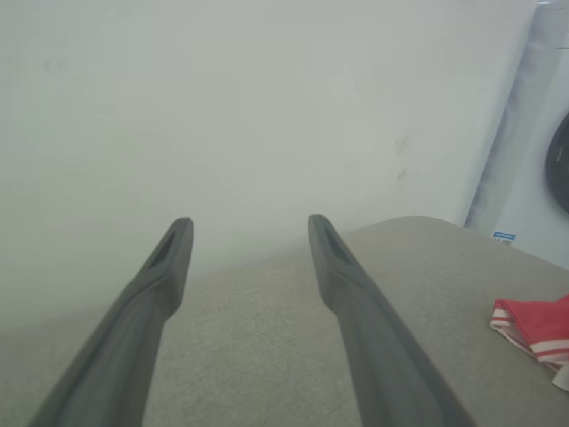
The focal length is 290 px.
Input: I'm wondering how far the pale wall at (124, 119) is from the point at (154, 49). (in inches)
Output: Roughly 4.1 inches
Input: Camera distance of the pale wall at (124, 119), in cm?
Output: Roughly 38.6 centimeters
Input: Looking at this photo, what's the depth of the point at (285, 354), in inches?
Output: Roughly 10.6 inches
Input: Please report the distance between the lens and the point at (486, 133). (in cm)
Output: Roughly 98.8 centimeters
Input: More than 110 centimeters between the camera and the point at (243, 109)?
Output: No
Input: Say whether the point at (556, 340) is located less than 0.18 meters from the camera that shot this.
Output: No
